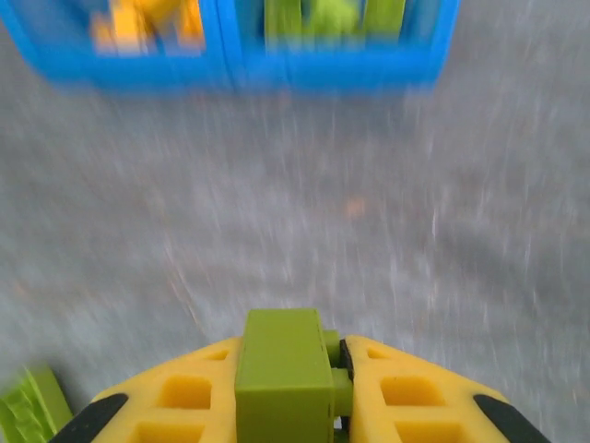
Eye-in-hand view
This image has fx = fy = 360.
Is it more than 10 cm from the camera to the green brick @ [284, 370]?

no

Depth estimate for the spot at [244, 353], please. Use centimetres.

7.3 cm from the camera.

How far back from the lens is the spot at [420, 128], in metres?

That's 0.294 m.

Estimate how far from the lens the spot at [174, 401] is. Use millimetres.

Approximately 69 mm.

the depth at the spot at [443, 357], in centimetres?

It's 24.9 cm away.

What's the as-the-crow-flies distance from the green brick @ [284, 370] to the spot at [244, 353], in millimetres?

Somewhere around 9 mm.

